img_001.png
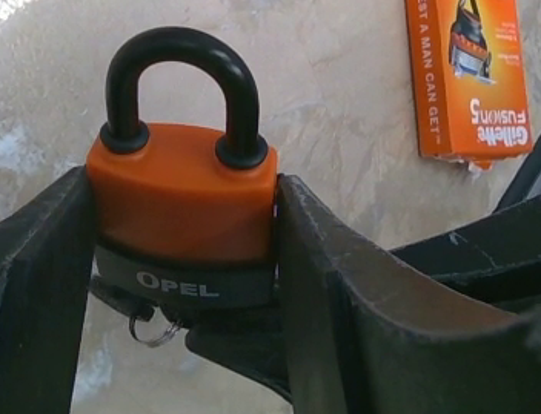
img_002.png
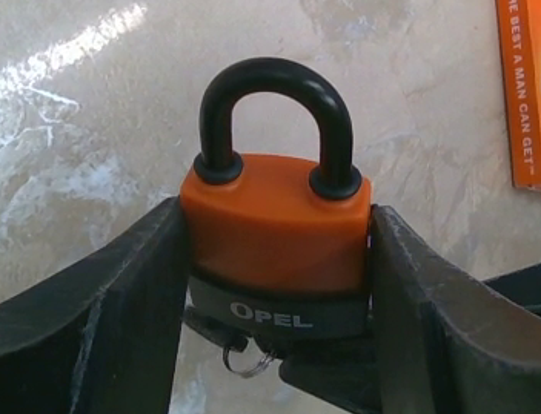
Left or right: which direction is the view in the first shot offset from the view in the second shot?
Right.

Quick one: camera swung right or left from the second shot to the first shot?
Right.

